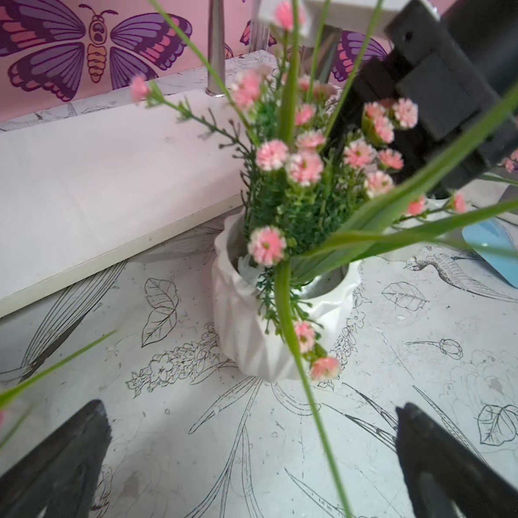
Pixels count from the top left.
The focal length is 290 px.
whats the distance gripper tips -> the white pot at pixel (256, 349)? I estimate 0.092 meters.
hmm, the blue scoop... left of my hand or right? Right, that's it.
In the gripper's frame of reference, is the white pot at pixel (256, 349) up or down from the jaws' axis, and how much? Shift 0.048 meters down.
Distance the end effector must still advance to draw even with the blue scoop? The blue scoop: 0.255 meters.
